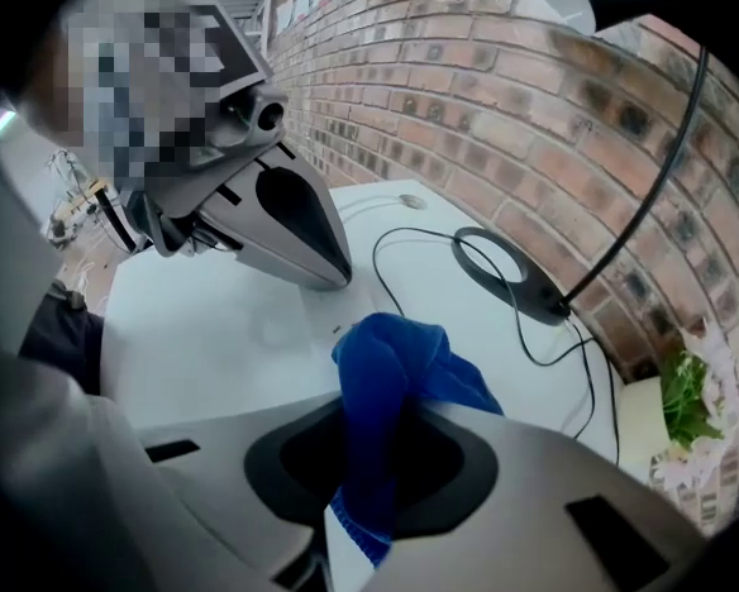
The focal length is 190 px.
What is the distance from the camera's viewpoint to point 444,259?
9.65 inches

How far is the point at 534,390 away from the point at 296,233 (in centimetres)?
26.2

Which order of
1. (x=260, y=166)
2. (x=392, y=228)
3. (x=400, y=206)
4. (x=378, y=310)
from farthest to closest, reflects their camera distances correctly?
(x=400, y=206)
(x=392, y=228)
(x=378, y=310)
(x=260, y=166)

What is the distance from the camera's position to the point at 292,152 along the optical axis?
11.4 centimetres

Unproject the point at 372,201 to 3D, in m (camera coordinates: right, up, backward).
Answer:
(0.005, 0.165, -0.312)

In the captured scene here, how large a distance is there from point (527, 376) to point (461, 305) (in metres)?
0.108

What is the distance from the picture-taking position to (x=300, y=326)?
0.165 m

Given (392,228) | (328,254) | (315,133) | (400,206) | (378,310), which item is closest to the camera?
(328,254)

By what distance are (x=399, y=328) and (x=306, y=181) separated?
0.394 feet

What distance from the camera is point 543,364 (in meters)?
0.167

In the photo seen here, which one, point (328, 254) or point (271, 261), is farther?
point (328, 254)

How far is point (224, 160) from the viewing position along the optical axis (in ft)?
0.235

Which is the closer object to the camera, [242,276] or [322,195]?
[322,195]

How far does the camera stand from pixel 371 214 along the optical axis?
28.7 cm

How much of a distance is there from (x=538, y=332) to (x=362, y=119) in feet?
2.190

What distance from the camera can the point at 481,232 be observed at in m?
0.294

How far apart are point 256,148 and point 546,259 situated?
402mm

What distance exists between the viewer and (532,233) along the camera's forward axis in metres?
0.253

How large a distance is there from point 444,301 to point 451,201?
0.275 metres

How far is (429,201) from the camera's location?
0.346m

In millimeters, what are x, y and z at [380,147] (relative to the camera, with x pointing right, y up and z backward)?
(26, 411, -447)

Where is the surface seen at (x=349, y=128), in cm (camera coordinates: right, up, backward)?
(-7.0, 55.0, -50.4)
